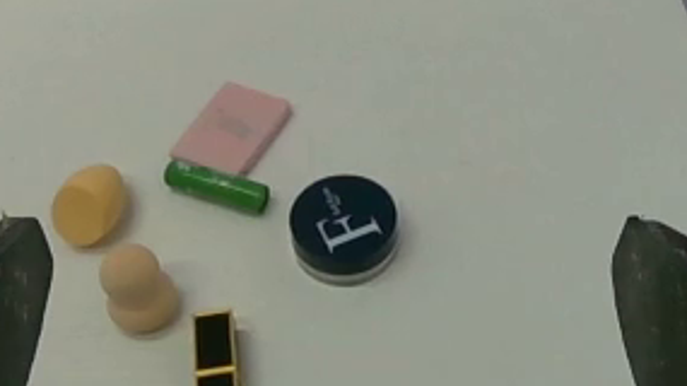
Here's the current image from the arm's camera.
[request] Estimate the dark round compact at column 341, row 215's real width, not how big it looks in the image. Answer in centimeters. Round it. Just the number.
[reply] 6
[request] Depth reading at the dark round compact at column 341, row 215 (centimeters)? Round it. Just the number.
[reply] 55
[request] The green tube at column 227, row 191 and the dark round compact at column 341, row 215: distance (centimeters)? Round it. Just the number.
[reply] 8
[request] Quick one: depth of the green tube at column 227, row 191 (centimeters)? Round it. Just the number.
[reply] 59
